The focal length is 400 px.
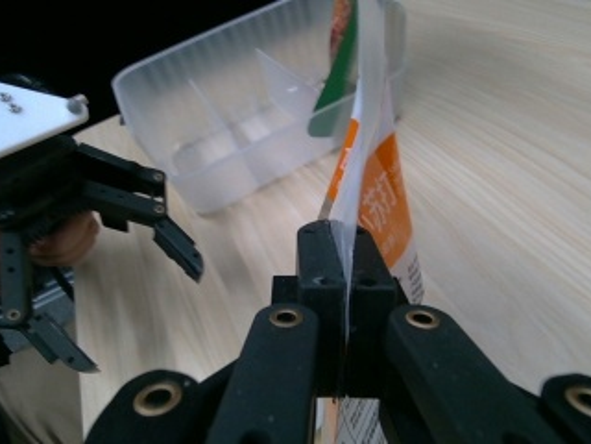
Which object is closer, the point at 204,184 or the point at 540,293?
the point at 540,293

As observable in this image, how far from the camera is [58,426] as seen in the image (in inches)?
13.78

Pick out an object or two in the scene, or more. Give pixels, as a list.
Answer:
- clear divided container [250,119]
- orange-and-white snack bag [379,198]

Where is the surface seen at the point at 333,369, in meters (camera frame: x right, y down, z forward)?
(0.007, 0.029, 0.079)

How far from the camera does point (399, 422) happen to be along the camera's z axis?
2.70 inches

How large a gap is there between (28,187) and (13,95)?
57 mm

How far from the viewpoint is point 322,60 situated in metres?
0.446

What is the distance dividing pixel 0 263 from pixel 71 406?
214 mm

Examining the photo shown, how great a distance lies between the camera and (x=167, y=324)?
0.279 meters

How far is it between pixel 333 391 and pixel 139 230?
31.5cm

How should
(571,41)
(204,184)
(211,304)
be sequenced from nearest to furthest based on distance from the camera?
(211,304), (204,184), (571,41)

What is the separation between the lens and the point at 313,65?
1.458 feet

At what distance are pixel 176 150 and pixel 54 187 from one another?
0.676ft

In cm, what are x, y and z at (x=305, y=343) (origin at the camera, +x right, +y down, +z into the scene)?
(0.2, 1.9, 6.4)

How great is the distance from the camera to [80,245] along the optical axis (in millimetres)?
275

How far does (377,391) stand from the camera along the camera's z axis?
0.078 meters

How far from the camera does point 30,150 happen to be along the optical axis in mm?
207

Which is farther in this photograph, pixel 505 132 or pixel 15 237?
pixel 505 132
